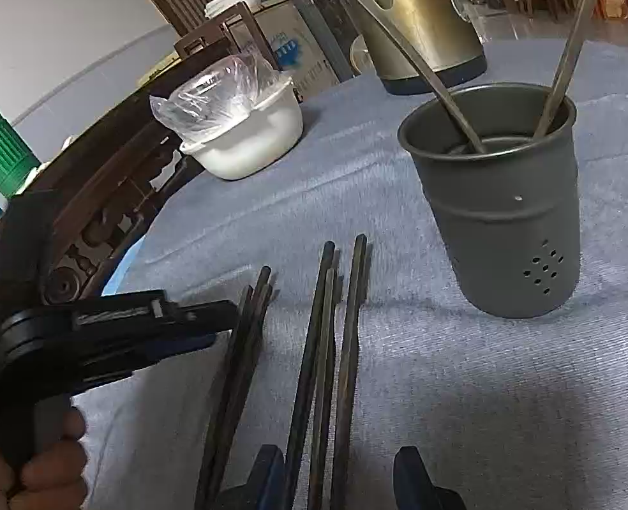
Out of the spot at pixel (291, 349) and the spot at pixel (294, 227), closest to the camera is the spot at pixel (291, 349).
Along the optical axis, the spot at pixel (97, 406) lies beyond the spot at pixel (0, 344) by 0.205m.
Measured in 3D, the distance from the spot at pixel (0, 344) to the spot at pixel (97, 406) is 0.249m.
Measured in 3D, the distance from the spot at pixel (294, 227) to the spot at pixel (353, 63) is 2.375m.
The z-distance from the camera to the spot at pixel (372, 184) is 0.351m.
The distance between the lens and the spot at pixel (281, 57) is 1.924m.
